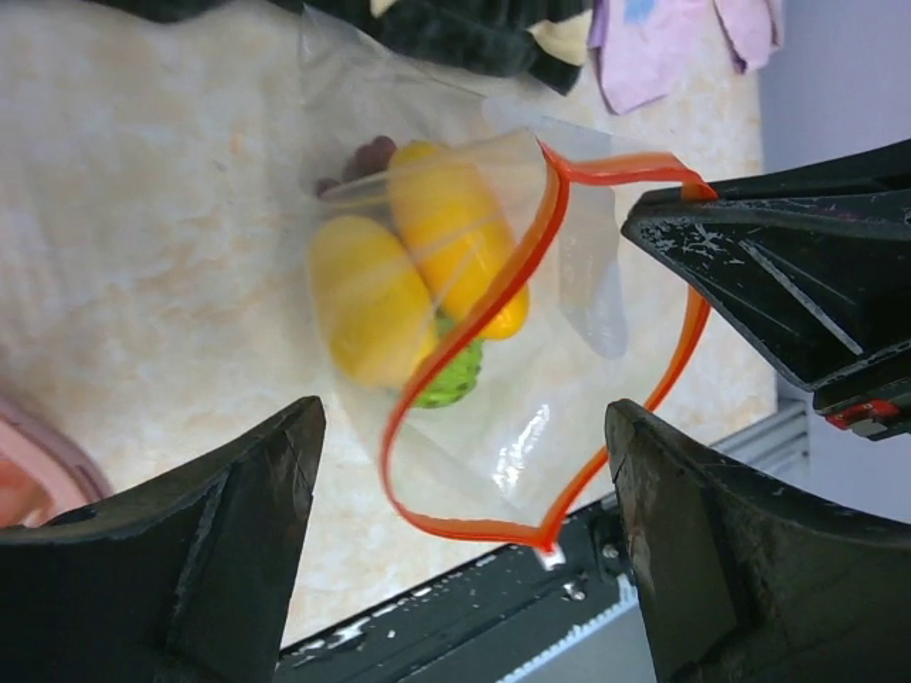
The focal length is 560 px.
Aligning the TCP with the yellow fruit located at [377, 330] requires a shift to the left.
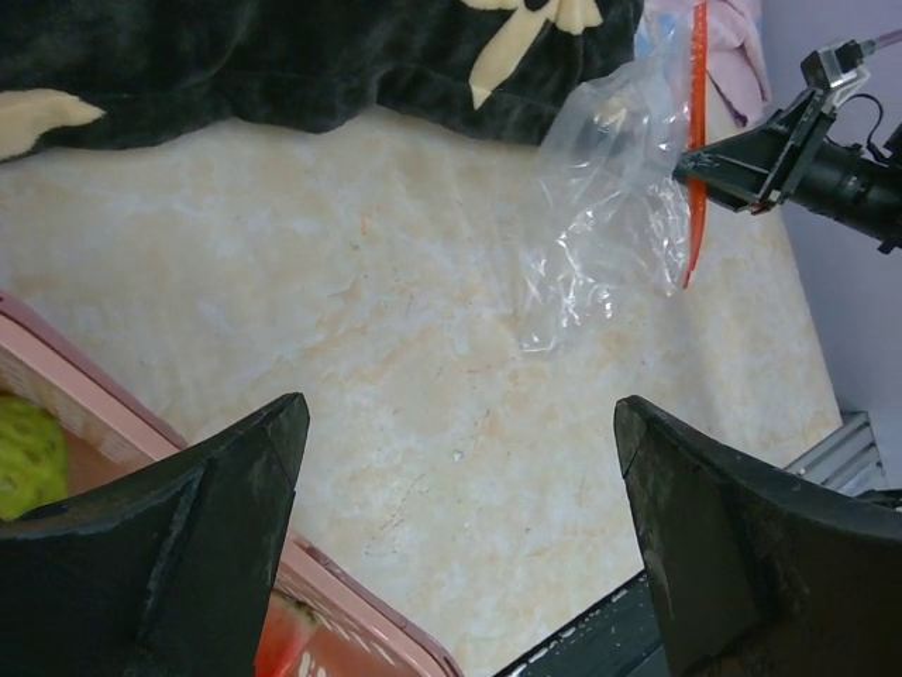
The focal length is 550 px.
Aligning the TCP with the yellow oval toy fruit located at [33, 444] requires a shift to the left.
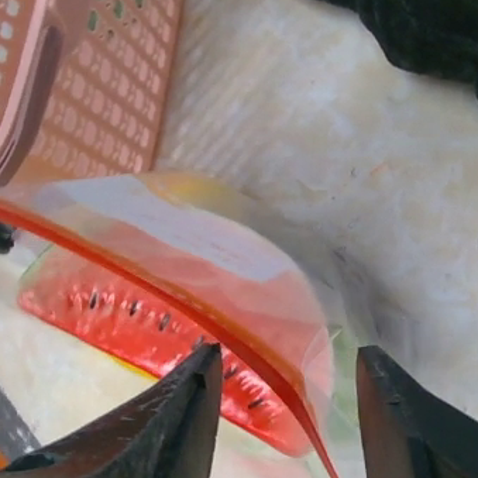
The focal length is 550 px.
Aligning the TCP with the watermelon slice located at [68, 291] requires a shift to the left.
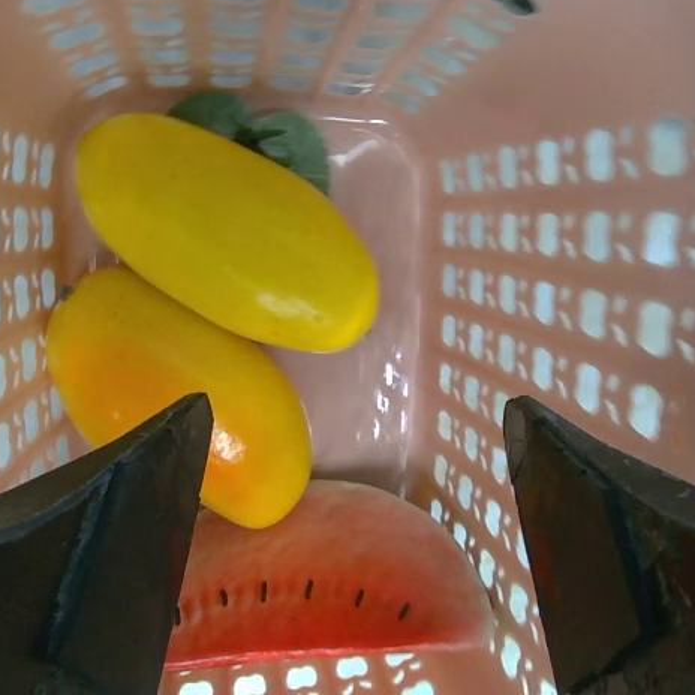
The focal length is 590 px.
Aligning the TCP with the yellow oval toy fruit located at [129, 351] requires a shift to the left.
